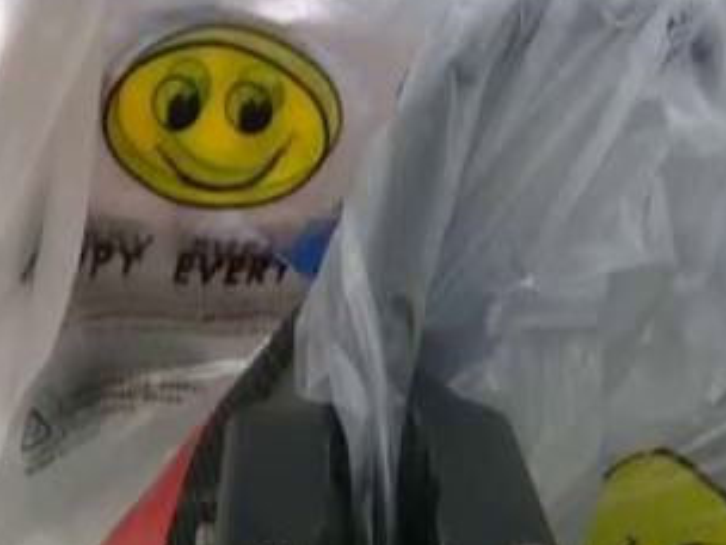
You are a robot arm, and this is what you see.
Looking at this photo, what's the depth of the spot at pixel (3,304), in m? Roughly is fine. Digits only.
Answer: 0.33
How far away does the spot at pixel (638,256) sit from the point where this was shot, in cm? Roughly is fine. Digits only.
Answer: 17
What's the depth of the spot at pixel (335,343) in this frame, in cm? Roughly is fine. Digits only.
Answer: 12
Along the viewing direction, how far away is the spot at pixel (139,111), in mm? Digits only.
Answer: 367
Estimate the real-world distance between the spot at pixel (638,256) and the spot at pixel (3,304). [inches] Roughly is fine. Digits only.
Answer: 10
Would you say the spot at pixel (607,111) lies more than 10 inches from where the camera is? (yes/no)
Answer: no
